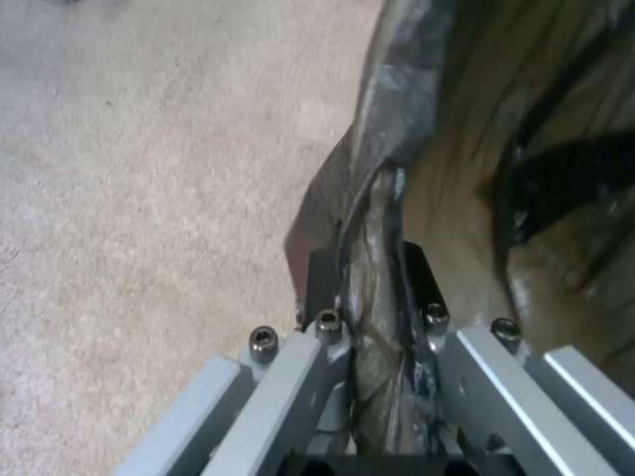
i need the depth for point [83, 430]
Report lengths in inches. 11.5
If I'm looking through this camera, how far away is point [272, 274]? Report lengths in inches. 13.8
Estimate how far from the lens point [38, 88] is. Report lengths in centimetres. 42.6
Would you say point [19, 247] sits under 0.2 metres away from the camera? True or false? False.
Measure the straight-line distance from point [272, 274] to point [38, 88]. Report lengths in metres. 0.371
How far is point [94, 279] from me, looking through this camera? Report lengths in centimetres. 34.1
